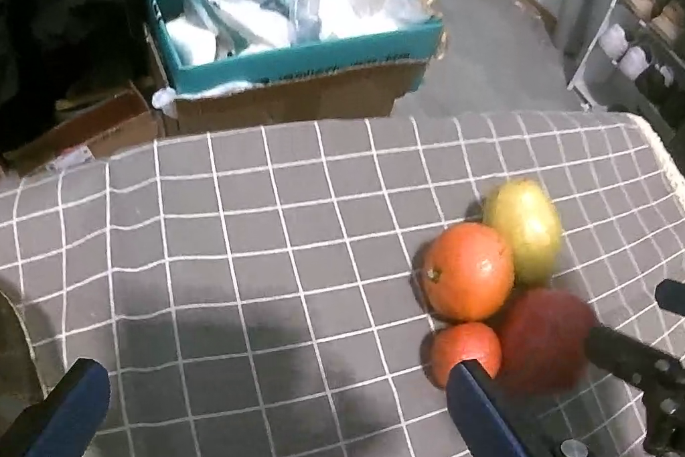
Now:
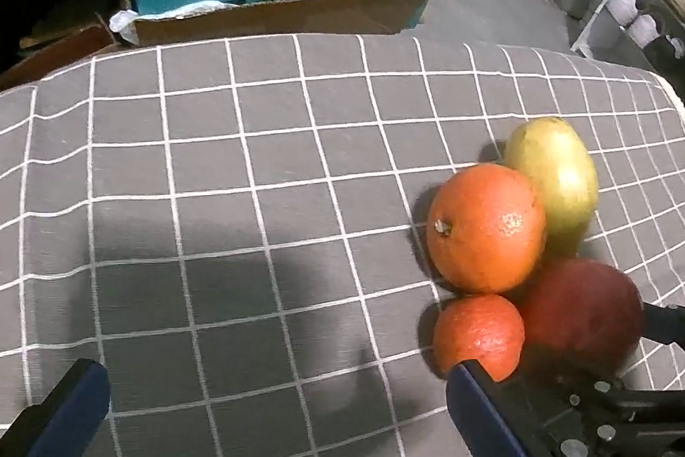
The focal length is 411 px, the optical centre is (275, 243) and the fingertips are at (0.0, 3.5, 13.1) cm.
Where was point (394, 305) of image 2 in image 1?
[399, 333]
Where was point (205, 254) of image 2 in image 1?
[256, 300]
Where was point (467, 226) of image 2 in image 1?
[450, 273]
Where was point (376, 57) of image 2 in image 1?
[381, 137]
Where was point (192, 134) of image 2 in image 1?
[241, 207]
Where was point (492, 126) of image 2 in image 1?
[477, 186]
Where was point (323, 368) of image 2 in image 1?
[347, 381]
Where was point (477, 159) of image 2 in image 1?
[464, 215]
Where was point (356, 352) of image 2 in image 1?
[371, 370]
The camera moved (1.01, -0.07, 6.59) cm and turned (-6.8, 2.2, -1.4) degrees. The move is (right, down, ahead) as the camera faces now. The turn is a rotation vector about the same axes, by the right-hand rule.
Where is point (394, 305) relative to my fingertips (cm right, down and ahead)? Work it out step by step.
Match in image 1: (399, 333)
Lens distortion: too large to triangulate
Estimated depth: about 19.6 cm
Right of the camera: about 5.8 cm
Down from the camera: about 3.1 cm
From the fingertips = (right, down, depth) - fingertips = (5.8, 3.1, 19.6) - (0.0, 3.5, 13.1) = (5.8, -0.4, 6.5) cm
If I closed now, would that point be between the fingertips? no
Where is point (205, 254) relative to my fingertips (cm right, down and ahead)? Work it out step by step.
Match in image 1: (256, 300)
Lens distortion: small
Without the rotation = (256, 300) rotated by (6.8, -2.2, 1.4) degrees = (240, 250)
Parallax in x = 240 - 205 = 35 px
Pixels from centre = 240 - 275 = -35 px
Depth = (focal length * move right - pixels from centre * move ahead) / parallax = (411 * 1.01 - (-35) * 6.59) / 35 = (415.11 - (-230.65)) / 35 = 645.76 / 35 = 18.5 cm
Right of the camera = (x - centre x) * depth / focal length = (205 - 275) * 18.5 / 411 = -3.2 cm
Down from the camera = (y - centre y) * depth / focal length = (254 - 243) * 18.5 / 411 = 0.5 cm
From the fingertips = (right, down, depth) - fingertips = (-3.2, 0.5, 18.5) - (0.0, 3.5, 13.1) = (-3.2, -3.0, 5.4) cm
If I closed now, would that point be between the fingertips? no
